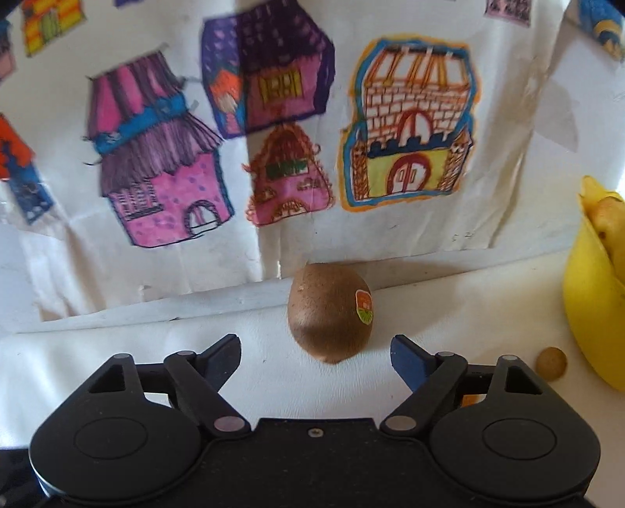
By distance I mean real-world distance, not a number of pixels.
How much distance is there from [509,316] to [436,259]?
8.3 centimetres

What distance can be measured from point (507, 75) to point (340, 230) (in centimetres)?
14.8

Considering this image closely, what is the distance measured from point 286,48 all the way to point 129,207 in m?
0.122

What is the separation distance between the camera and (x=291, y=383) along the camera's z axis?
0.185 metres

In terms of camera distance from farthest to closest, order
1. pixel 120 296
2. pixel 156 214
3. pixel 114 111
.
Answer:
pixel 120 296
pixel 156 214
pixel 114 111

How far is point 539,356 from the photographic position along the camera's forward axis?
169 millimetres

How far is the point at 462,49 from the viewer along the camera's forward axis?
0.344ft

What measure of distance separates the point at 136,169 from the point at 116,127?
0.027 m

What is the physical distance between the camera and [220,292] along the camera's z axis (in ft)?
0.680

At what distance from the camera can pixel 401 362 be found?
0.119 metres

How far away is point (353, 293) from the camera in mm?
177

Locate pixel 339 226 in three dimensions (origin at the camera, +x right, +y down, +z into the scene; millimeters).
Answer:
(14, -27, 180)

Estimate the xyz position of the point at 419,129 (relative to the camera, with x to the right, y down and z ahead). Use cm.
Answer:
(5.7, -7.7, 14.0)

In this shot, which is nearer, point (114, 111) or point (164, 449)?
point (164, 449)

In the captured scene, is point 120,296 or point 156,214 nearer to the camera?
point 156,214

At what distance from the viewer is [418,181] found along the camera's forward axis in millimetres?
164

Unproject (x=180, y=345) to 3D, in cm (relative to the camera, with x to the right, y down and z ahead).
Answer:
(-10.3, 5.7, 20.1)

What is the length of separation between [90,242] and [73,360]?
0.405ft

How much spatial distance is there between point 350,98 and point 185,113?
0.080m

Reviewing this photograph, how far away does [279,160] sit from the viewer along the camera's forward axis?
142mm

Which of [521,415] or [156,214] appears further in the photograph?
[156,214]

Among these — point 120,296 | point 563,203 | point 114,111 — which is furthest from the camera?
point 563,203

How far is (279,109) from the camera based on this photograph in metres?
0.123
